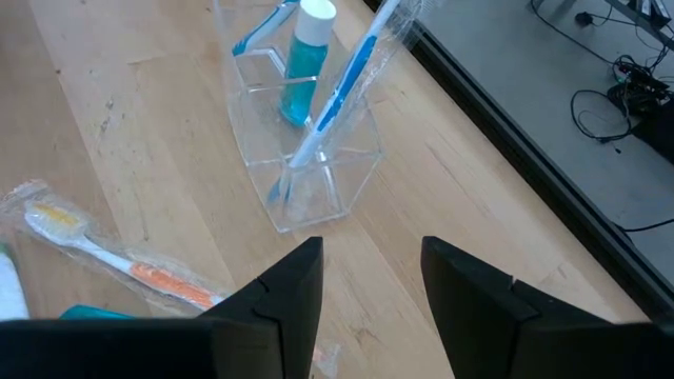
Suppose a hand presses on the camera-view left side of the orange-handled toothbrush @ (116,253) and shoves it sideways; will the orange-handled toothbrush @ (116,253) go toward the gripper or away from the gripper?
toward the gripper
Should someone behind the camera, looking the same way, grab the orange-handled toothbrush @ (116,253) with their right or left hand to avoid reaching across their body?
left
